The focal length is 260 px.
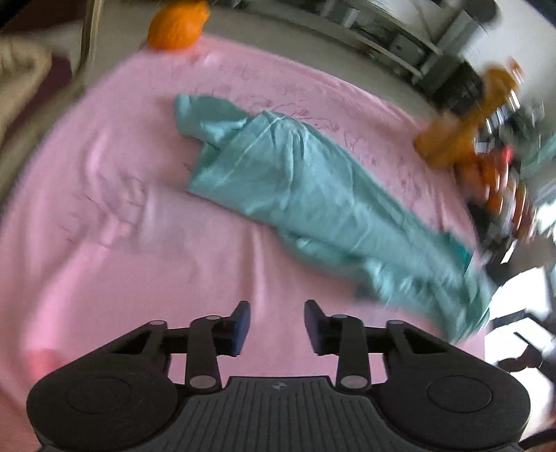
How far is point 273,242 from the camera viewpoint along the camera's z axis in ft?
0.824

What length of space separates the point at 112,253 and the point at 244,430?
0.678 feet

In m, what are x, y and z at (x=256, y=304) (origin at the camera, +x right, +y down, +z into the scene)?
(-0.021, 0.050, 0.221)

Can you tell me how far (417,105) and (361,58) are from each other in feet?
1.981

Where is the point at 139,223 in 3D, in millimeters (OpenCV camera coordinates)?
(-129, -22, 212)

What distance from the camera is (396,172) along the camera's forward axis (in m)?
0.386

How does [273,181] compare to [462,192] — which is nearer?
[273,181]

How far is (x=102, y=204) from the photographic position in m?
0.204

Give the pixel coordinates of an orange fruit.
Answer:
[179, 25]

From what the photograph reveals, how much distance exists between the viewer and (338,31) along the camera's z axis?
63.43 inches

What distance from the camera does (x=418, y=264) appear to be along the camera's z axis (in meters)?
0.286

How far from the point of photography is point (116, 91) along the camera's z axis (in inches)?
10.25

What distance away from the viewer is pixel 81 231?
0.186 meters

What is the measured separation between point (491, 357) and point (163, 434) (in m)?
0.515

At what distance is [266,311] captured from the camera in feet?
0.729

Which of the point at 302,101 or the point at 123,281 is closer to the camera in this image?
the point at 123,281

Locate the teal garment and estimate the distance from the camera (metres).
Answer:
(295, 184), 0.258 metres

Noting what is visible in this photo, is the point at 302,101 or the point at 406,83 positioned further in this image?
the point at 406,83

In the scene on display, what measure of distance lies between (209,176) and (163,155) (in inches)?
2.53
